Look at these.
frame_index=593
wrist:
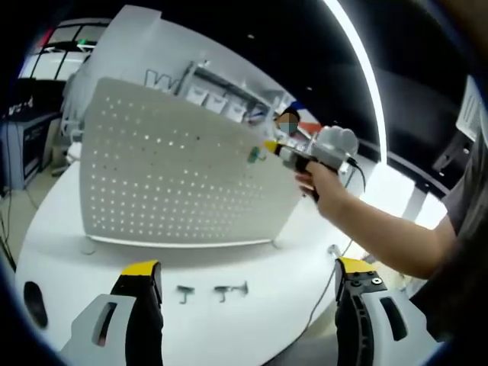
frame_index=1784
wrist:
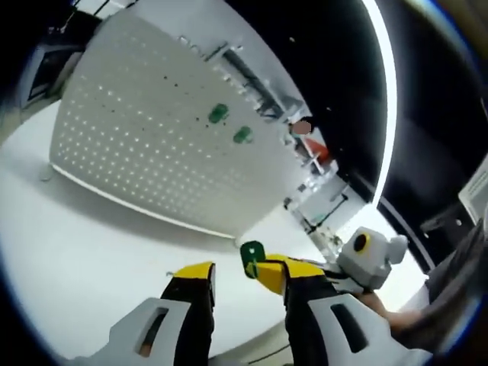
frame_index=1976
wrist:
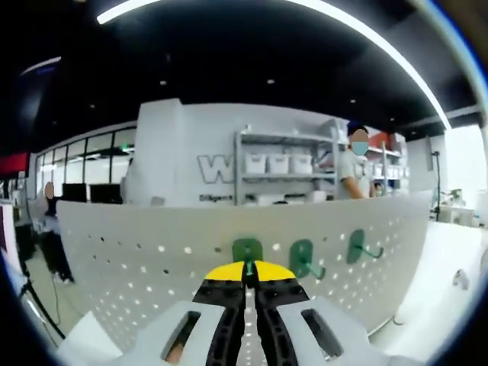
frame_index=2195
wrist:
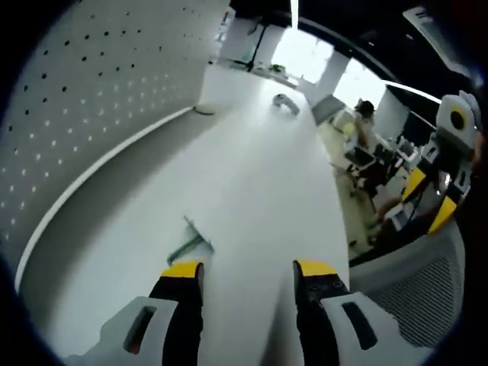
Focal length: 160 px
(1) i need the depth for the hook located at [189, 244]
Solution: about 13.4 cm
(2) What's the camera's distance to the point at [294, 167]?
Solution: about 30.5 cm
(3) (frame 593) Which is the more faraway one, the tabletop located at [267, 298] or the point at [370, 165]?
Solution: the point at [370, 165]
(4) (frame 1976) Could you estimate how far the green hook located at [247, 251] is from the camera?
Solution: about 12.6 cm
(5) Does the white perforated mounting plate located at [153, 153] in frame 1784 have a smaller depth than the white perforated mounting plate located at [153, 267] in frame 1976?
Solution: no
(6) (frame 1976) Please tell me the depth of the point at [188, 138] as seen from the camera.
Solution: about 248.6 cm
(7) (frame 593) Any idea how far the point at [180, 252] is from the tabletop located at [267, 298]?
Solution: about 27.5 cm
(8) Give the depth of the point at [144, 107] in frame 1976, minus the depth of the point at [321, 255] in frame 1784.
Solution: 56.4 cm
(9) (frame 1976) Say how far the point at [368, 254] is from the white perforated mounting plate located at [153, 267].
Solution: about 25.0 cm
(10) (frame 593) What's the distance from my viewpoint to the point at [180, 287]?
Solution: about 29.9 cm
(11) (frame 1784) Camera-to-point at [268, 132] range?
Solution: about 37.2 cm
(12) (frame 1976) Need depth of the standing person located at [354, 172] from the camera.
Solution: about 120.8 cm
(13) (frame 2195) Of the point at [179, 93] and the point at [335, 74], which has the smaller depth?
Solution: the point at [179, 93]
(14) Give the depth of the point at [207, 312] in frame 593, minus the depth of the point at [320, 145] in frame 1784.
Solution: -385.1 cm
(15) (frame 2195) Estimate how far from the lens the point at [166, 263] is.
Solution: about 12.3 cm
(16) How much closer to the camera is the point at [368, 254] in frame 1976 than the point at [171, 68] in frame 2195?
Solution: 5.2 cm
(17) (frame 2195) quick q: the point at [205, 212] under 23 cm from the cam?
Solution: yes
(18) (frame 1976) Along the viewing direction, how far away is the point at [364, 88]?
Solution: about 196.9 cm
